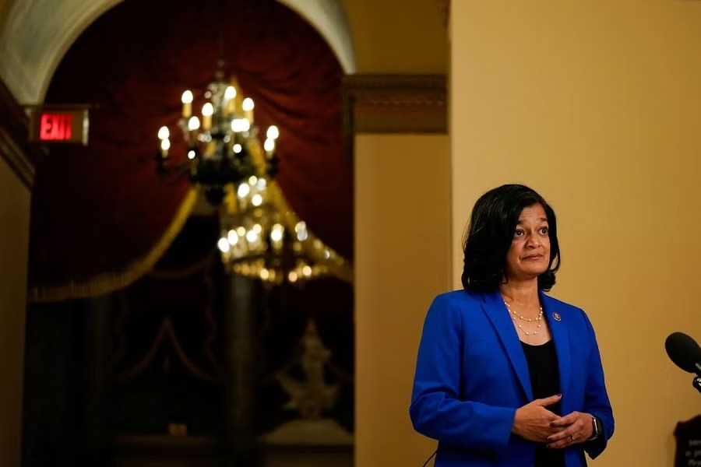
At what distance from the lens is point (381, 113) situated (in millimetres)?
8562

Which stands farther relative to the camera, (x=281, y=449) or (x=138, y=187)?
(x=281, y=449)

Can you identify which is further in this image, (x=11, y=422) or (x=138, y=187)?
(x=138, y=187)

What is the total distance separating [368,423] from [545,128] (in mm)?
3568

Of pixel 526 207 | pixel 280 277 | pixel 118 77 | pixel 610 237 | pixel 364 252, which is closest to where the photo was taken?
pixel 526 207

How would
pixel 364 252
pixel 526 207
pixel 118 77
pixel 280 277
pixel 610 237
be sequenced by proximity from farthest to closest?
pixel 280 277
pixel 118 77
pixel 364 252
pixel 610 237
pixel 526 207

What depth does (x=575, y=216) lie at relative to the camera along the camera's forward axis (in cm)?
510

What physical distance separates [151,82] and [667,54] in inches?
261

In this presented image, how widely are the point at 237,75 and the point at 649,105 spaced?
6.74 metres

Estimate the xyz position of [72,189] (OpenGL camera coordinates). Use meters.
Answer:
(-2.62, 0.42, -10.68)

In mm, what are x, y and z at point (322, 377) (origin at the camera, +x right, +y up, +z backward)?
(-370, -1870, -14711)

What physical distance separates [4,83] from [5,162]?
0.68 meters

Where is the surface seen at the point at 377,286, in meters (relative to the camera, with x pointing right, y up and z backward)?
(0.20, -0.39, -8.34)

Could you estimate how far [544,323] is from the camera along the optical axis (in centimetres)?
329

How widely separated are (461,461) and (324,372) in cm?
1173

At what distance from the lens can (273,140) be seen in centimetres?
963

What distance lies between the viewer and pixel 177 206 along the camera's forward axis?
11.2 meters

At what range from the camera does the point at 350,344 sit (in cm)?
1458

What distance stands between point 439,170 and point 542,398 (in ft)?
18.1

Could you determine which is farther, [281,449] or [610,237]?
[281,449]

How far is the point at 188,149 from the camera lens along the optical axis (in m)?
9.95

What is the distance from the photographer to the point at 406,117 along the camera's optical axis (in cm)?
856

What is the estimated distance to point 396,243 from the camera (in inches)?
333
